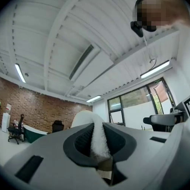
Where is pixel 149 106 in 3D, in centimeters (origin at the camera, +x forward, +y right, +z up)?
(200.9, 264.9, -55.2)

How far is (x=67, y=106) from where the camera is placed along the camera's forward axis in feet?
11.597

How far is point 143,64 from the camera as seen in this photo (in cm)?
155.8

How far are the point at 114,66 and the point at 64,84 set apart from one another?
7.978 ft

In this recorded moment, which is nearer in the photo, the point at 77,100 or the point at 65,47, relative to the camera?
the point at 65,47

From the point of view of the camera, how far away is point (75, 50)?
1.265 meters

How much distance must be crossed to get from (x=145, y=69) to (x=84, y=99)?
407.6 centimetres

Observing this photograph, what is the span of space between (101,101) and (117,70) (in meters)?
2.762

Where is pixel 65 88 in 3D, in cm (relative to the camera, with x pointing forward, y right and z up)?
(296.4, -165.2, 37.9)

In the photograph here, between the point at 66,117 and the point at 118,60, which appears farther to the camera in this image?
the point at 66,117

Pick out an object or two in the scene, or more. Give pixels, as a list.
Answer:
- white cloth (101,142)

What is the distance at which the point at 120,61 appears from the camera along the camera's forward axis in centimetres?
140.1

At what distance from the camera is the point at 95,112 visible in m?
4.411

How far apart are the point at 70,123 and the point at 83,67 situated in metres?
3.393

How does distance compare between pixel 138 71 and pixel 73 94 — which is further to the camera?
pixel 73 94

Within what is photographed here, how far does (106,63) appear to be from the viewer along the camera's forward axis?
1327mm

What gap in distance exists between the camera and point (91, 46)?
3.208ft

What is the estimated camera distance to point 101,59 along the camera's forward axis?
123.6cm
